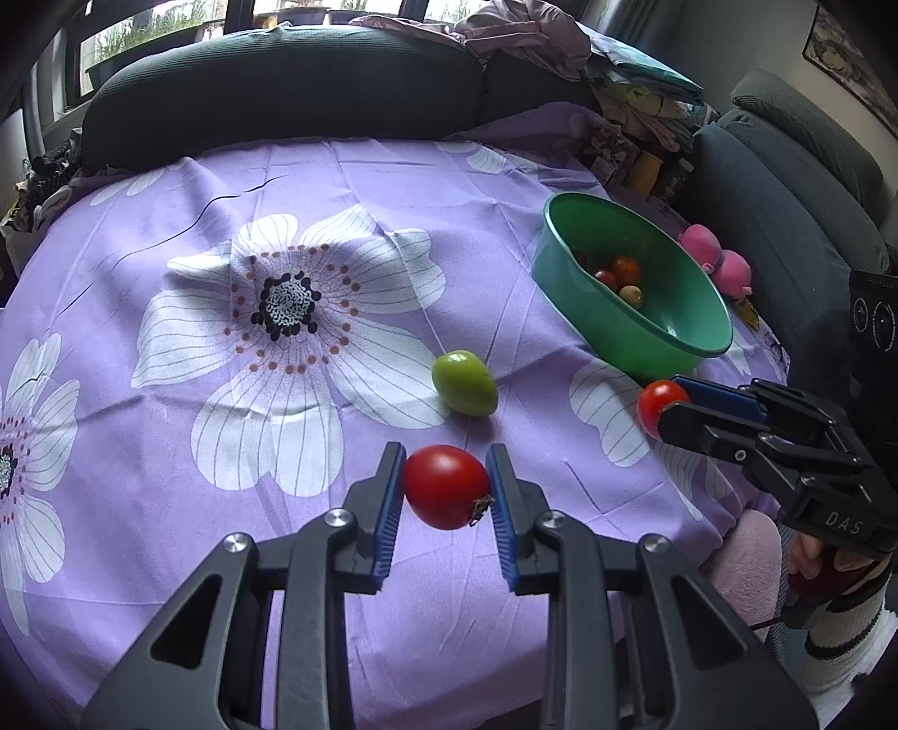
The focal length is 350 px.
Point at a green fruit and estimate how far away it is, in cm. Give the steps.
Position in the image: (464, 383)
Edges: (449, 352), (481, 417)
Apparent size = √((481 - 449)² + (417 - 352)²) = 72 px
Real size ≈ 4.3 cm
Depth = focal length × real size / apparent size = 350 × 4.3 / 72 = 20.9 cm
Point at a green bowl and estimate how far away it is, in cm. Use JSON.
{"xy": [567, 281], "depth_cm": 22.6}
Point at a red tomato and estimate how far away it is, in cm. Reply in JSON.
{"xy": [447, 486], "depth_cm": 9.9}
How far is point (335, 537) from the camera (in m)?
0.070
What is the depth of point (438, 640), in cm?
11.3
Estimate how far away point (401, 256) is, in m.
0.242
